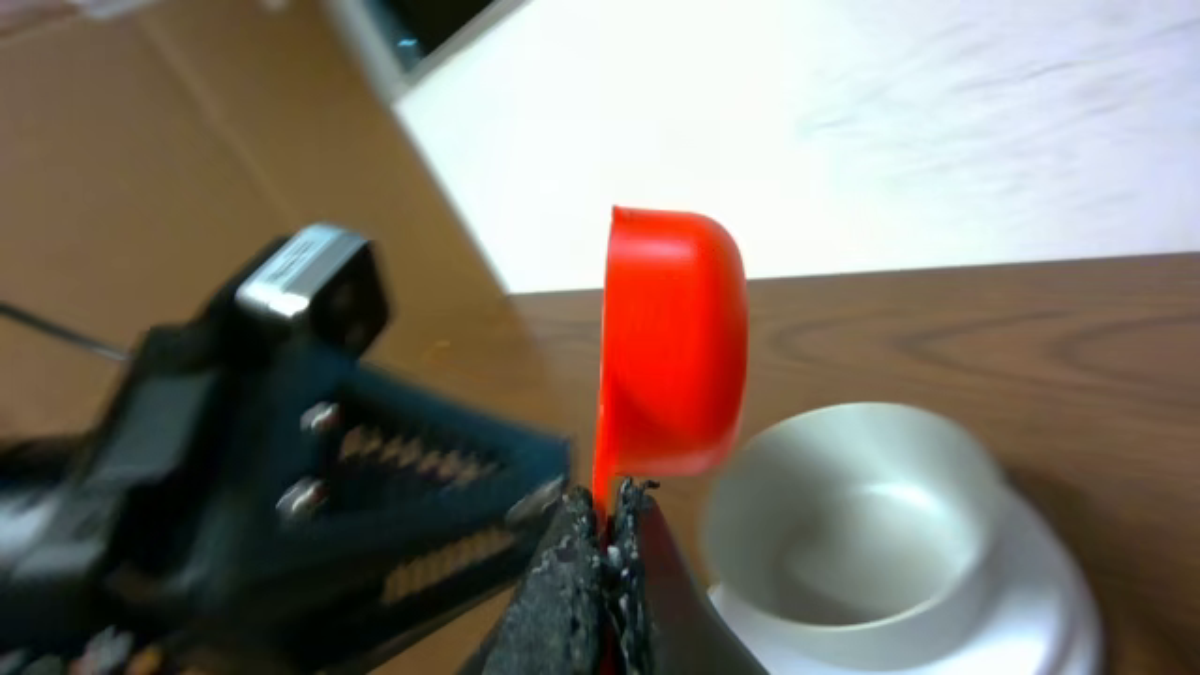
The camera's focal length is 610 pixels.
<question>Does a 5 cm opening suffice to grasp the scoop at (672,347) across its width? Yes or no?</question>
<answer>Yes.</answer>
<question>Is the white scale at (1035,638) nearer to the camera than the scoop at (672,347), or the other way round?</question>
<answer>The scoop.</answer>
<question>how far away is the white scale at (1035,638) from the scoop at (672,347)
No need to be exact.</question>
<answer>22 cm.</answer>
